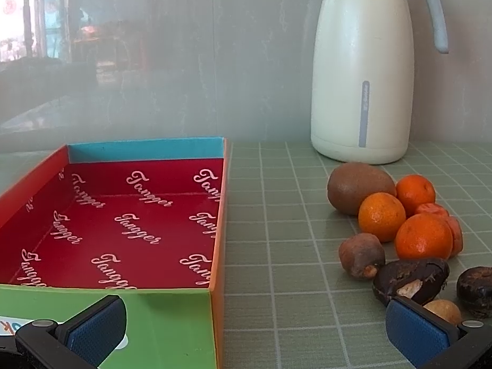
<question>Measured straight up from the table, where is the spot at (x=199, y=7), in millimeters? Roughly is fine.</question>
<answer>About 187 mm</answer>
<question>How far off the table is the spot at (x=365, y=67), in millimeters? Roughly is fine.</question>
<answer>About 115 mm</answer>
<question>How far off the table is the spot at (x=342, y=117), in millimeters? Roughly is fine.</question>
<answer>About 54 mm</answer>
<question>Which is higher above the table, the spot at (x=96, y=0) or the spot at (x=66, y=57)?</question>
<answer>The spot at (x=96, y=0)</answer>
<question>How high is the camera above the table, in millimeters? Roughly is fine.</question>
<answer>About 161 mm</answer>
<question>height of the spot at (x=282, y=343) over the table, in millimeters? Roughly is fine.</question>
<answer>About 0 mm</answer>
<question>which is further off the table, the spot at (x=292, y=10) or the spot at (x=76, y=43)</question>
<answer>The spot at (x=292, y=10)</answer>
